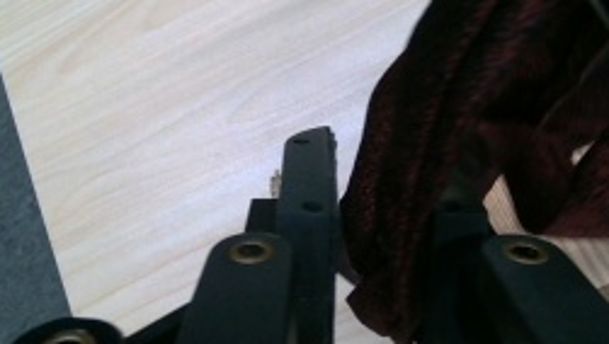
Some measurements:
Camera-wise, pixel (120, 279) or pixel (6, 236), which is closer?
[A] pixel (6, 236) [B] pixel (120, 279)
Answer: B
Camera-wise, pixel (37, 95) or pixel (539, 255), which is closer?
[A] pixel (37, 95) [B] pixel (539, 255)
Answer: B
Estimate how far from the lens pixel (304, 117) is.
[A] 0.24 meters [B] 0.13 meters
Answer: A
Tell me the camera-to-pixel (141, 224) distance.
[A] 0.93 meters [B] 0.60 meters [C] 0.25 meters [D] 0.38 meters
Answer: C
